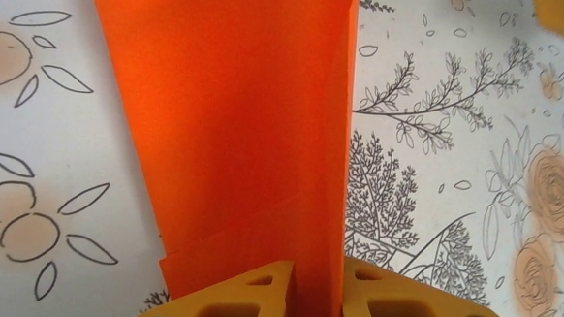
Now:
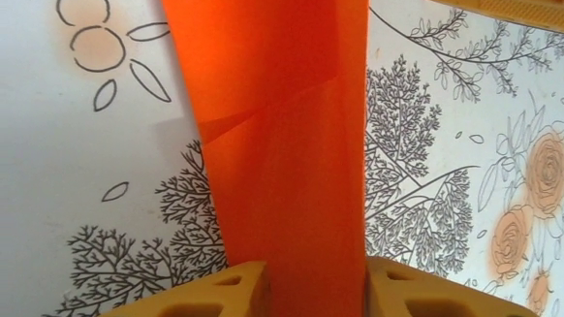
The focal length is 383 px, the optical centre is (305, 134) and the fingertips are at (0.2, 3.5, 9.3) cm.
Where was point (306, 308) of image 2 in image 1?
out of view
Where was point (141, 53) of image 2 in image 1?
[76, 225]
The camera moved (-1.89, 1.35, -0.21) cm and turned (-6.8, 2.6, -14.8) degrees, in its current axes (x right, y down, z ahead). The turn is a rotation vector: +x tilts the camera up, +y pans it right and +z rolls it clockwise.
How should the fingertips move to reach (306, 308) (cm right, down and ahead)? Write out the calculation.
Match in image 1: out of view, so can't triangulate
Depth by eye ≈ 9.1 cm
Right of the camera = (x − centre x) × depth / focal length = (306 − 305) × 9.1 / 383 = 0.0 cm
Down from the camera = (y − centre y) × depth / focal length = (308 − 134) × 9.1 / 383 = 4.1 cm
From the fingertips = (right, down, depth) − fingertips = (0.0, 4.1, 9.1) − (0.2, 3.5, 9.3) = (-0.2, 0.6, -0.2) cm
Between the fingers? yes
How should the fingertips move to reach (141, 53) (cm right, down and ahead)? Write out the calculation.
Match in image 1: (76, 225)
Lens distortion: small
With the camera's turn undone = (76, 225) rotated by (6.8, -2.6, 14.8) degrees = (45, 116)
Disparity in x = 45 − 141 = -96 px
Pixels from centre = 45 − 305 = -260 px
Depth = (focal length × move right − pixels from centre × move ahead) / disparity = (383 × (-1.89) − (-260) × (-0.21)) / (-96) = (-723.87 − 54.6) / (-96) = -778.47 / (-96) = 8.1 cm
Right of the camera = (x − centre x) × depth / focal length = (141 − 305) × 8.1 / 383 = -3.5 cm
Down from the camera = (y − centre y) × depth / focal length = (53 − 134) × 8.1 / 383 = -1.7 cm
From the fingertips = (right, down, depth) − fingertips = (-3.5, -1.7, 8.1) − (0.2, 3.5, 9.3) = (-3.7, -5.2, -1.2) cm
Between the fingers? no
